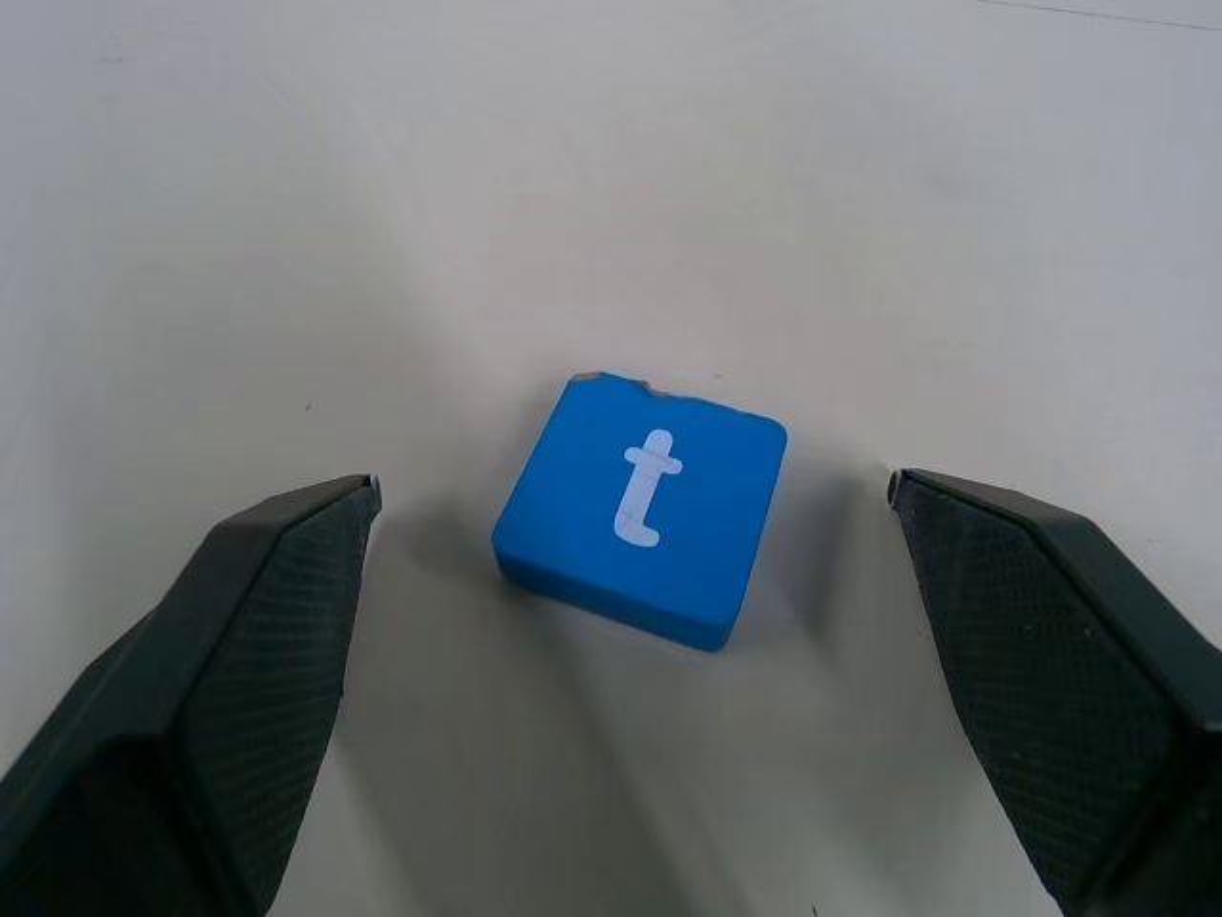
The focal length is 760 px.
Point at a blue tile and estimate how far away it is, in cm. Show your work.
Pixel: (634, 516)
Endpoints: (528, 465), (756, 541)
Size in pixels = sqrt((756 - 528)**2 + (541 - 465)**2) = 240 px
True size ~ 3.0 cm
Depth = focal length * true size / size in pixels = 760 * 3.0 / 240 = 9.5 cm
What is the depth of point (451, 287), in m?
0.129
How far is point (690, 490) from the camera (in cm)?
9.5
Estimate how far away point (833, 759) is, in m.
0.088
